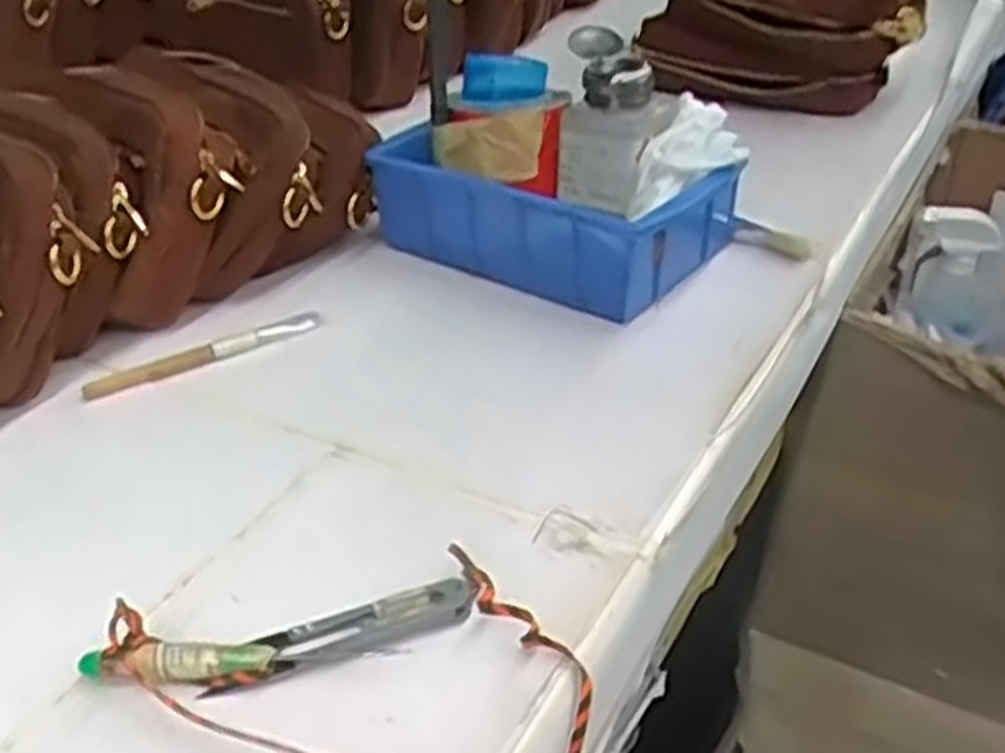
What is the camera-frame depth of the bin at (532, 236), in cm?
64.1
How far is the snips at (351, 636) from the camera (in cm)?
39.2
